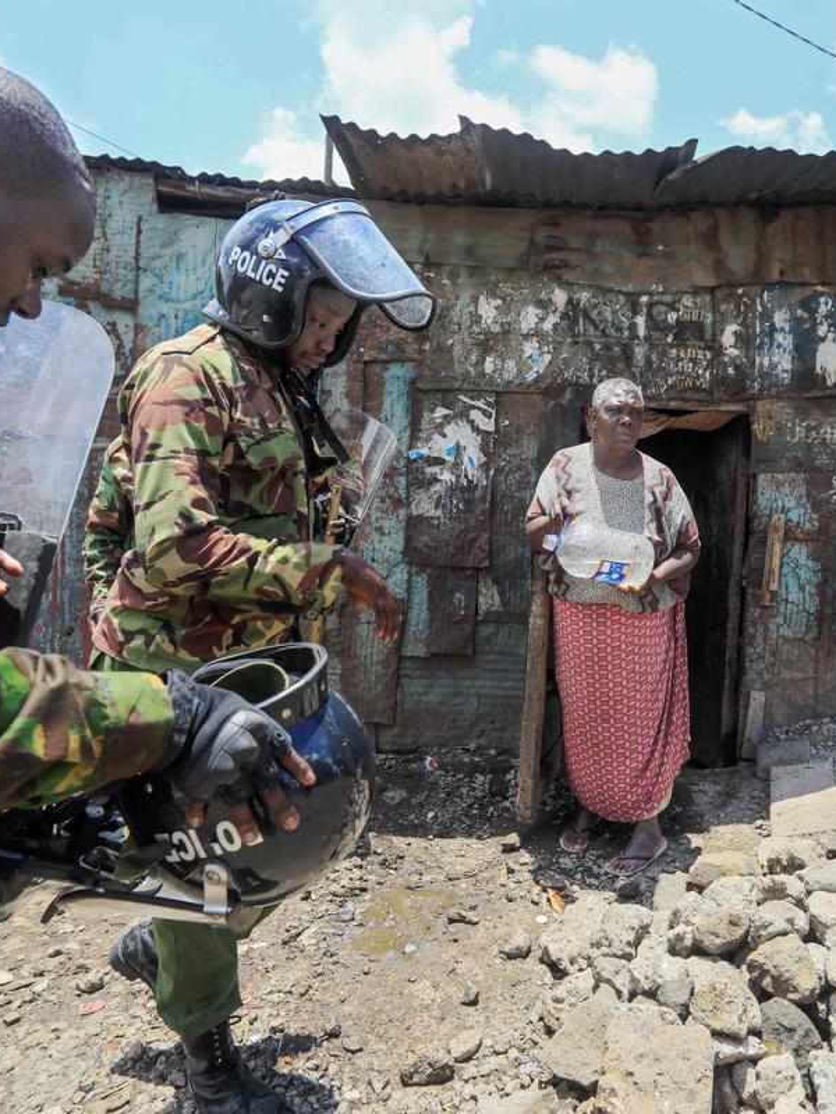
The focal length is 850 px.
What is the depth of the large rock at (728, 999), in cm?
227.9
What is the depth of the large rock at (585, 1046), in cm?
225.8
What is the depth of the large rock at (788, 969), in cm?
238.7
